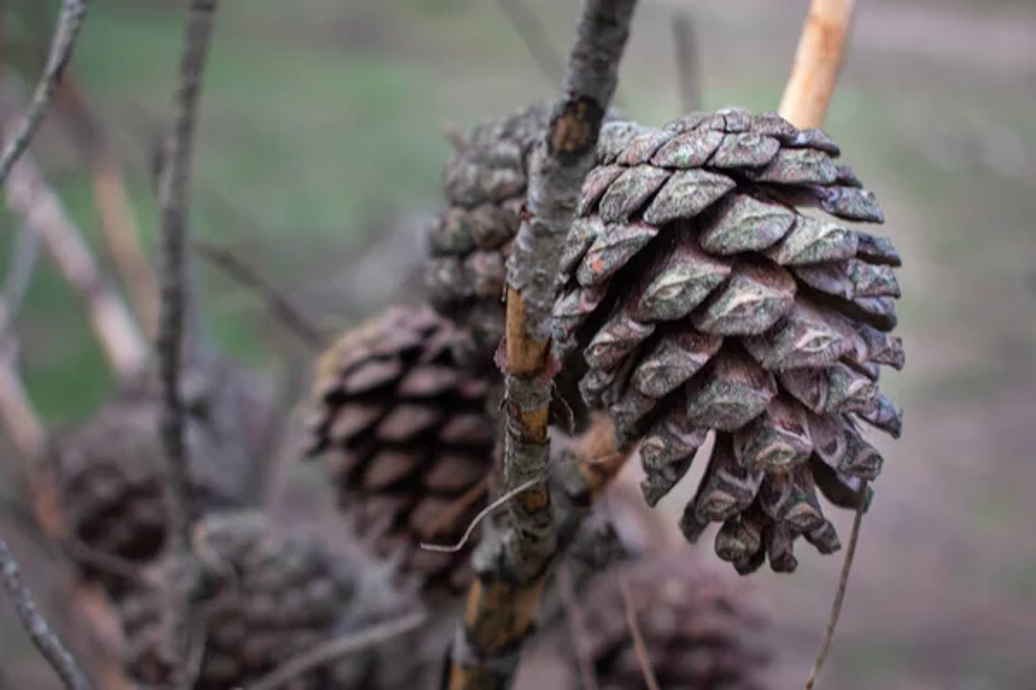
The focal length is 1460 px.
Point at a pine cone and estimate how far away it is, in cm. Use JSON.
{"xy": [734, 323], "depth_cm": 26.2}
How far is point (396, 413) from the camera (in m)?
0.399
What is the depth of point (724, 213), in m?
0.267
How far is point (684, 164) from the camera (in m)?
0.267
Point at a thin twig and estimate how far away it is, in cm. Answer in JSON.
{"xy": [263, 292], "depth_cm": 47.7}
